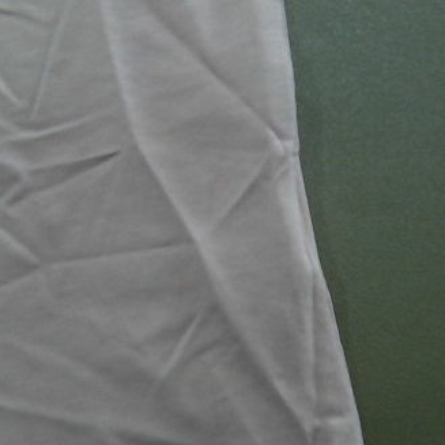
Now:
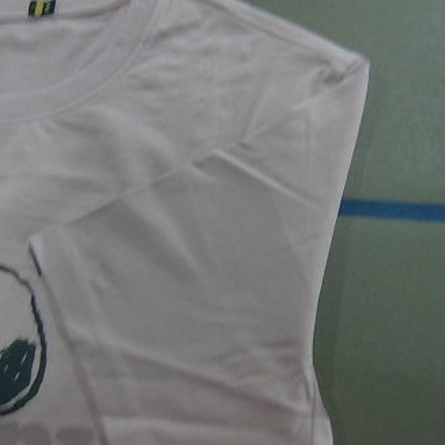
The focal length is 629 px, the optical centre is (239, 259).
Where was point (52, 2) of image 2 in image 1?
out of view
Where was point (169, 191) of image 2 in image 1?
out of view
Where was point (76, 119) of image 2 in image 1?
out of view
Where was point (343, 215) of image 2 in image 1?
out of view
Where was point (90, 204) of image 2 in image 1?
out of view
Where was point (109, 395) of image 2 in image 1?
out of view
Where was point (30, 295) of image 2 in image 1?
out of view
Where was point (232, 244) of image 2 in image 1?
out of view
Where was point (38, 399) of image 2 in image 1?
out of view
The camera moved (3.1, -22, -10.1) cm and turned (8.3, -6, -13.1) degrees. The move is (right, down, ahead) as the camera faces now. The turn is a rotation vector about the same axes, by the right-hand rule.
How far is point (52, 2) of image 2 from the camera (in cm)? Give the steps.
Same point in image 1: out of view, so can't triangulate
Depth by eye ≈ 39.0 cm
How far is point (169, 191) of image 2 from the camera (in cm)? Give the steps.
Same point in image 1: out of view, so can't triangulate
Depth by eye ≈ 34.2 cm
